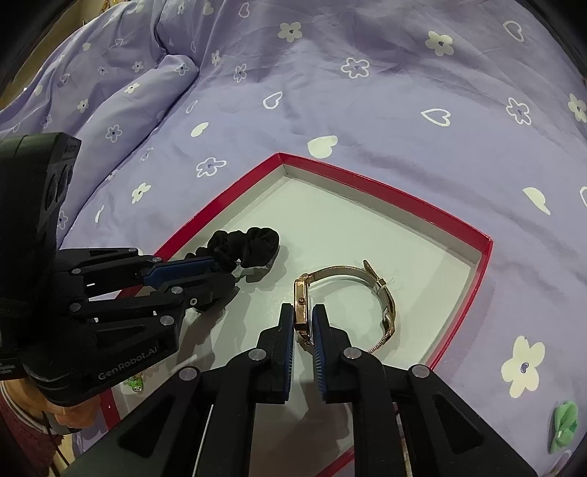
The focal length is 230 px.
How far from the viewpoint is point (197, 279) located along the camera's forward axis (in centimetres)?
13.1

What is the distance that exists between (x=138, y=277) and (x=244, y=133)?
24.4cm

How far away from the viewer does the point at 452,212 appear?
0.486 ft

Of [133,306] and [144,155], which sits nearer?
[133,306]

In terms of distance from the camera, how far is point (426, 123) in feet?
0.620

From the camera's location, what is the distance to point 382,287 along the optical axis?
0.127 meters

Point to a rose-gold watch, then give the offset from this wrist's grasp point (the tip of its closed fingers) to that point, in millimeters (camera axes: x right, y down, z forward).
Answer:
(302, 305), offset (1, -8, -11)

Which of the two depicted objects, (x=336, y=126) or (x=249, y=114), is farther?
(x=249, y=114)

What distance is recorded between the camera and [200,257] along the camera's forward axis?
0.162m

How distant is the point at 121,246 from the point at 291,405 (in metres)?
0.281

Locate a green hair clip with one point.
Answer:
[565, 422]

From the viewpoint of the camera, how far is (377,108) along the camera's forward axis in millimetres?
221

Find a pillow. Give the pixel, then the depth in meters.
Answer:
[147, 84], 0.361 meters

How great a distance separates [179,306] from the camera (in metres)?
0.108

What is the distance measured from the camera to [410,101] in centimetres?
20.6

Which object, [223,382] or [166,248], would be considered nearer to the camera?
[223,382]

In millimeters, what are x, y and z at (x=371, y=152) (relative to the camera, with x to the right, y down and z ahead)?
(75, -101, 206)

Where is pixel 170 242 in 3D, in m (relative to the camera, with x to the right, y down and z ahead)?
(-0.118, -0.008, 0.186)

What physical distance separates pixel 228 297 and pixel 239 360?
0.313 feet

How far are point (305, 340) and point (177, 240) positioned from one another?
0.147 metres
